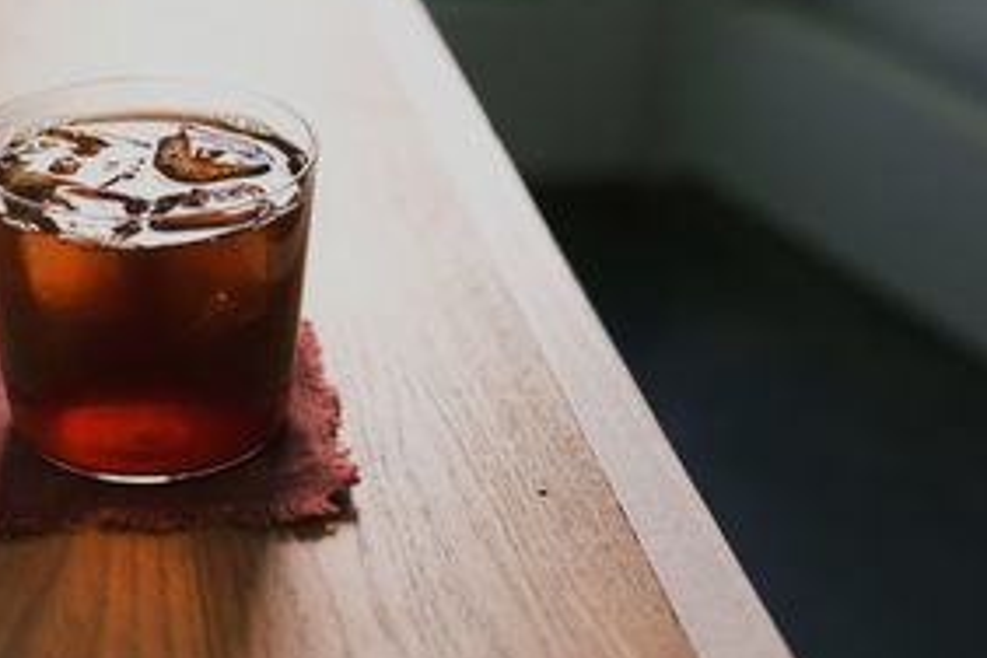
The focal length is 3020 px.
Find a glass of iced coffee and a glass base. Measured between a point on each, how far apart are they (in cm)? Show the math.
Glass of iced coffee: at (145, 271), depth ≈ 70.8 cm
Glass base: at (155, 474), depth ≈ 73.1 cm
Offset across the image ≈ 4.9 cm
Depth offset = 73.1 − 70.8 = 2.3 cm
Total distance = √(offset across the image² + depth offset²) = √(4.9² + 2.3²) = 5.4 cm
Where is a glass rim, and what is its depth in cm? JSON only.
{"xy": [85, 85], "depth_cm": 79.9}
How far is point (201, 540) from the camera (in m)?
0.710
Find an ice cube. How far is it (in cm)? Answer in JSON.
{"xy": [208, 155], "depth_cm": 75.4}
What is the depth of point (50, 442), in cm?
73.8
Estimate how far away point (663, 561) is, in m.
0.702
